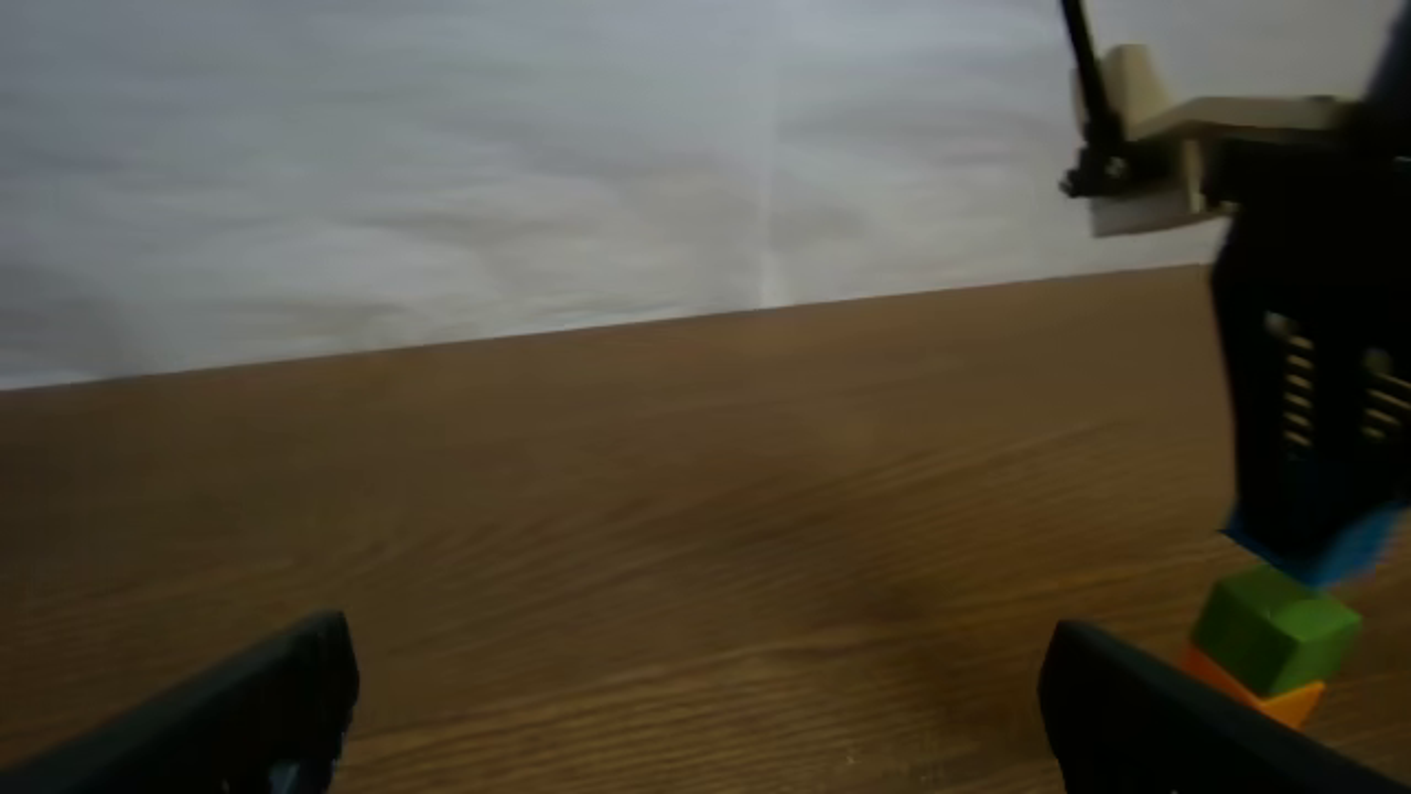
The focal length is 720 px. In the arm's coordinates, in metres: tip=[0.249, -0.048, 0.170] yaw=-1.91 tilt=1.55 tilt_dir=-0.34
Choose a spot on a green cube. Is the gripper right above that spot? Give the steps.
Green cube: pixel (1275, 629)
Spot straight below the gripper: below the image
Error right in the image: about 0.179 m
Error up in the image: about 0.107 m
Image right, in the arm's axes = (cos(yaw), sin(yaw)) = (cos(-1.91), sin(-1.91)) = (-0.333, -0.943)
Image up, in the arm's axes = (-sin(yaw), cos(yaw)) = (0.943, -0.333)
Move = error right * image right + error up * image up = 0.179 * (-0.333, -0.943) + 0.107 * (0.943, -0.333) = (0.041, -0.204) m
New position = tip + move = (0.249, -0.048) + (0.041, -0.204) = (0.290, -0.252) m
Distance to move = sqrt(0.041^2 + (-0.204)^2) = 0.208 m
Lined up (within 0.02 m)? 0.208 >= 0.02, so no
